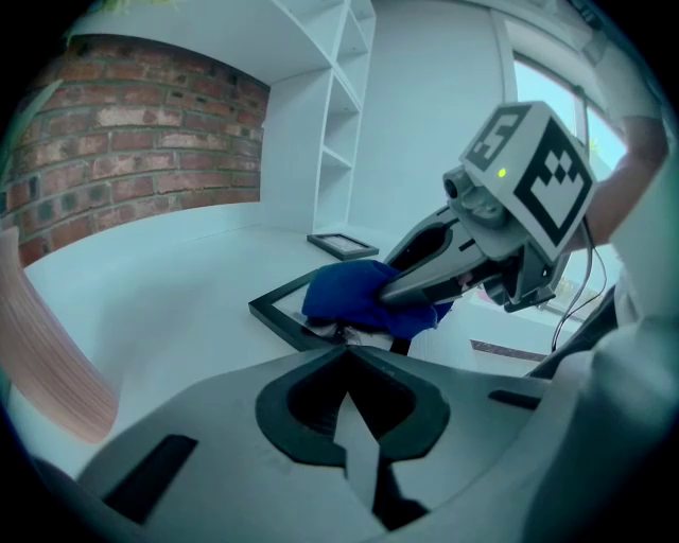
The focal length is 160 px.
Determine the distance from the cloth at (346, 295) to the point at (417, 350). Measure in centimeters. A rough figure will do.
9 cm.
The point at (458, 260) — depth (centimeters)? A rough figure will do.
9 cm.
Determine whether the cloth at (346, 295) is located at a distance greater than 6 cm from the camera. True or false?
True.
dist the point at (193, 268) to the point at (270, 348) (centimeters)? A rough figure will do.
22 cm.
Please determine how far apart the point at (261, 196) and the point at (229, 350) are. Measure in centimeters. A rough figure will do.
53 cm.
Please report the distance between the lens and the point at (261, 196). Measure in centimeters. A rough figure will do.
49 cm.
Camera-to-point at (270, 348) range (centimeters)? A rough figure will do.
12 cm.
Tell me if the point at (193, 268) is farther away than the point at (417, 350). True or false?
True.
